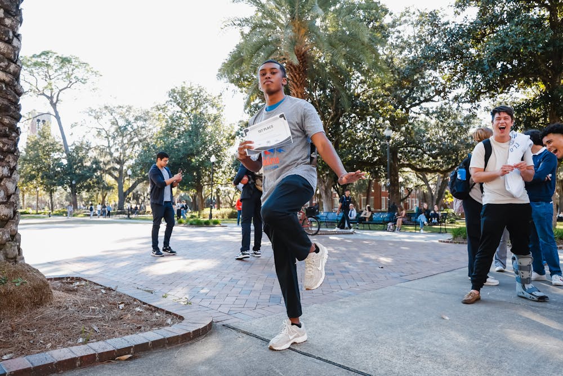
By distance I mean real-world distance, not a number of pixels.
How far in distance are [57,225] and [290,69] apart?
1516 centimetres

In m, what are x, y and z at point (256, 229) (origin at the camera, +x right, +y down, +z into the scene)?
(-0.46, 0.77, 7.49)

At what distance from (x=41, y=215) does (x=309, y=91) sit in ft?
143

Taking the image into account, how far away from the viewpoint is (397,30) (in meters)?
22.5

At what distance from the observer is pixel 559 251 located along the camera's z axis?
875cm

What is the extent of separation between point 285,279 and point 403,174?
46.3 meters

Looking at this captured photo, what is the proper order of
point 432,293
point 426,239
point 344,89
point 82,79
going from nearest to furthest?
point 432,293 → point 426,239 → point 344,89 → point 82,79

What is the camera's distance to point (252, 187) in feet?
23.6

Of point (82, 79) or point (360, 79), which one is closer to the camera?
point (360, 79)

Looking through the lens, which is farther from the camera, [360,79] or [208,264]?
[360,79]

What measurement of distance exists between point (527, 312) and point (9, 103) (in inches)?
184

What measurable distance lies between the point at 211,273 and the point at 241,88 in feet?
59.2

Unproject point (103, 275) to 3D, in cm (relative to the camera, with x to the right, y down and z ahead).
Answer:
(-233, 115, 532)

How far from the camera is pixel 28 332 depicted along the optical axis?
2.73 metres

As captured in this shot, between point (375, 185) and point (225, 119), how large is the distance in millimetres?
35427

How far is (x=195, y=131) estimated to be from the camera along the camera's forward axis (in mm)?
40312

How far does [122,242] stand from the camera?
34.6ft

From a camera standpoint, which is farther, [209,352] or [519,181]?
[519,181]

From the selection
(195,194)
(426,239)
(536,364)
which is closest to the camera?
(536,364)

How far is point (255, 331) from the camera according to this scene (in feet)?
9.77

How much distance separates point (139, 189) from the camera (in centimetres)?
7300

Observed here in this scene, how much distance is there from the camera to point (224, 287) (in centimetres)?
461

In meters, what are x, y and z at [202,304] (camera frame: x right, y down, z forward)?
(-0.74, 1.09, 3.80)
